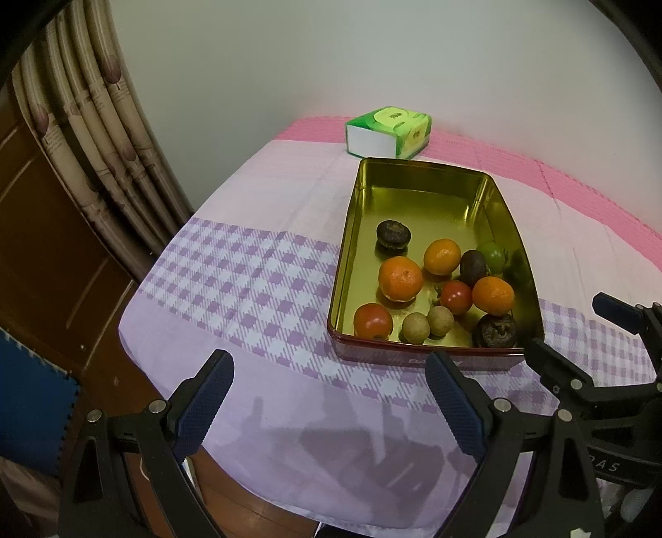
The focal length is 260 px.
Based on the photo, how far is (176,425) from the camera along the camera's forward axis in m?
0.060

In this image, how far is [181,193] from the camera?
967 mm

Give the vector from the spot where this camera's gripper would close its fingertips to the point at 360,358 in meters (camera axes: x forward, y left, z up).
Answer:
(0.063, -0.024, -0.026)

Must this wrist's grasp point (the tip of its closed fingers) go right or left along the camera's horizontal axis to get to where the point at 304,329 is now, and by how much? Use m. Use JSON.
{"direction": "left", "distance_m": 0.022}

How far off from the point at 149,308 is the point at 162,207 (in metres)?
0.870

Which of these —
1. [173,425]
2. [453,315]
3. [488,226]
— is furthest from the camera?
[488,226]

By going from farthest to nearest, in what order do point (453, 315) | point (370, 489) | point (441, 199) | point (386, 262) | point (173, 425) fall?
point (441, 199) → point (386, 262) → point (453, 315) → point (370, 489) → point (173, 425)

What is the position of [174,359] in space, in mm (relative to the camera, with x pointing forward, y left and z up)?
(218, 158, -80)

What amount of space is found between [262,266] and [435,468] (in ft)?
0.832

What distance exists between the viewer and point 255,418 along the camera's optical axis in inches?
7.22

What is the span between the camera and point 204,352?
0.722 feet

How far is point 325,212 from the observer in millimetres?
308

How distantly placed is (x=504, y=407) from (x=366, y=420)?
0.134 m

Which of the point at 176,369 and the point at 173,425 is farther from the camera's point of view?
the point at 176,369

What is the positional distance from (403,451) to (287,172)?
1.286ft

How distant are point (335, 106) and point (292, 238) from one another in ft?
1.356

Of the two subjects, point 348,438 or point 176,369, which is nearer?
point 348,438

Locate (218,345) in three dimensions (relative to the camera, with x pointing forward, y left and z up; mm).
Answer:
(222, 106, -62)

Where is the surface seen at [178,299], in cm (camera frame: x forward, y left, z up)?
(25.9, 17.4, -2.2)

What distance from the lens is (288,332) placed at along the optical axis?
22.4 centimetres

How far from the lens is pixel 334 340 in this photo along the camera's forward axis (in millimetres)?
174

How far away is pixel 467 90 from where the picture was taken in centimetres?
34.5

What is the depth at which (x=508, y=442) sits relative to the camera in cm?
4.9

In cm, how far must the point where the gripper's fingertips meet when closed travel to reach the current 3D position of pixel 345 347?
5.2

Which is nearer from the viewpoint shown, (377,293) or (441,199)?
(377,293)

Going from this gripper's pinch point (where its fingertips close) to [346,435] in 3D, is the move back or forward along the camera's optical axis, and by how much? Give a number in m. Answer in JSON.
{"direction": "forward", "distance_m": 0.041}

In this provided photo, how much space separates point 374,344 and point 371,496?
12.3cm
